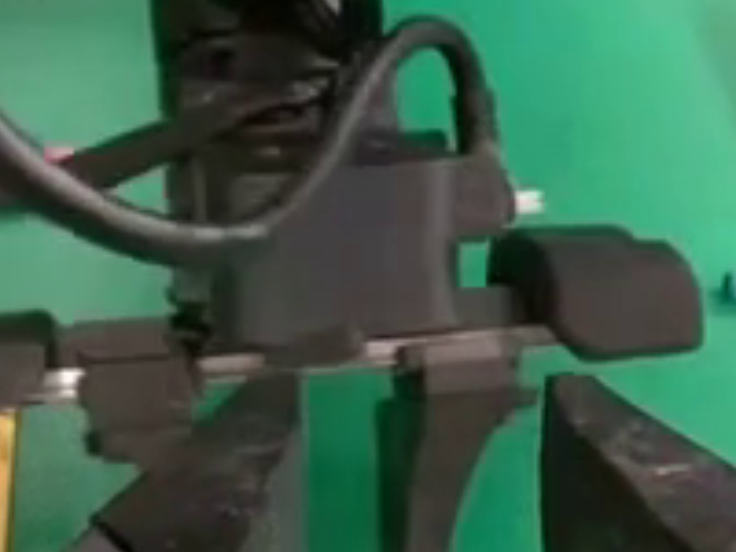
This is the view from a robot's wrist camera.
Which is nearer to us in this shot, the spot at pixel (x=564, y=266) or the spot at pixel (x=138, y=502)?

The spot at pixel (x=138, y=502).

Work out how far the spot at pixel (x=564, y=266) is from the spot at pixel (x=174, y=524).

20.7 centimetres.

hey which is further back, the spot at pixel (x=263, y=53) or the spot at pixel (x=174, y=524)

The spot at pixel (x=263, y=53).

The spot at pixel (x=274, y=34) — depth?

26.5 centimetres.

Who's closer to the camera, the spot at pixel (x=31, y=388) or the spot at pixel (x=664, y=399)?

The spot at pixel (x=31, y=388).

Give the 3D distance separating the spot at pixel (x=664, y=399) and the spot at pixel (x=31, y=388).

20.0 centimetres.

